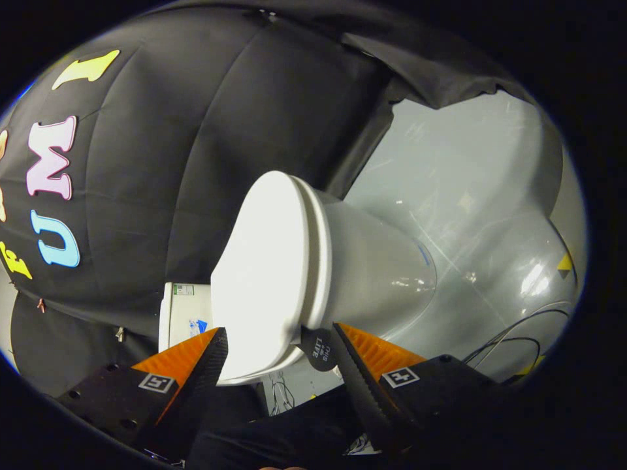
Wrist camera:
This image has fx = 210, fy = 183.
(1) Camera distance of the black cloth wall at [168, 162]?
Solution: 484mm
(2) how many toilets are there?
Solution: just one
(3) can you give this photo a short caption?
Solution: a two-fingered gripper reaches toward a white toilet in front of a black cloth backdrop.
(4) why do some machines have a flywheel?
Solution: a flywheel stores spinning energy, which helps keep the machine's speed steady.
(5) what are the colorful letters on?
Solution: they're on the black cloth hanging behind the toilet.
